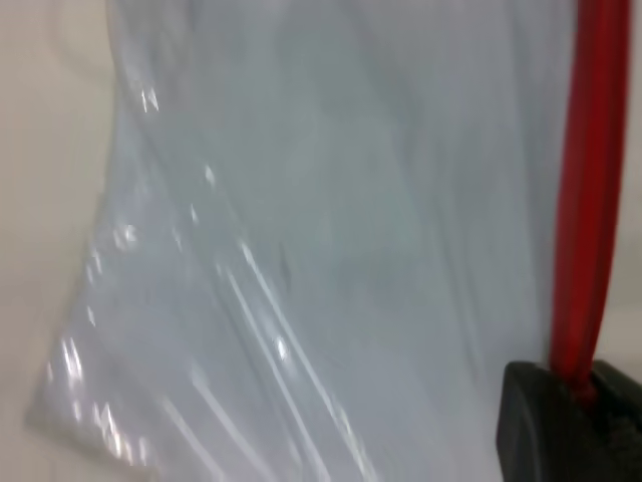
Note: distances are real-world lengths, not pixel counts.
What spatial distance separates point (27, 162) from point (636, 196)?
0.259 m

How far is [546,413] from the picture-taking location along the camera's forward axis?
106 millimetres

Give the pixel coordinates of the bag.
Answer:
(350, 200)

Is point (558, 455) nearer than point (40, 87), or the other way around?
point (558, 455)

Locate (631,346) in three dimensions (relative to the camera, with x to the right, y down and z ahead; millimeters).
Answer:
(108, 34, 211)

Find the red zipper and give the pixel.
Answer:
(586, 181)

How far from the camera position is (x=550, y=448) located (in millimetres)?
96

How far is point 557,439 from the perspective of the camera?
9.6cm

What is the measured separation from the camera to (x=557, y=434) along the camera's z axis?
0.321 feet

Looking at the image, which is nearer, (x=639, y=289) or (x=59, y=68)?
(x=639, y=289)

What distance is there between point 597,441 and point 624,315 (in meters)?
0.134

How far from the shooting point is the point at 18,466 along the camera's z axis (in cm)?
25.6

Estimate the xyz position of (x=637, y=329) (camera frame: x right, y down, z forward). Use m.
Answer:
(0.111, 0.029, 0.212)

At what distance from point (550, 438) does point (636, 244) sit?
5.59 inches

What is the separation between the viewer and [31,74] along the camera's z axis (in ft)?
0.963

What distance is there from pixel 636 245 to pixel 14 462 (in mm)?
257

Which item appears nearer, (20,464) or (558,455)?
(558,455)

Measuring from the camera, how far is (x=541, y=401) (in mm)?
110

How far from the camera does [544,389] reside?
11.3 centimetres
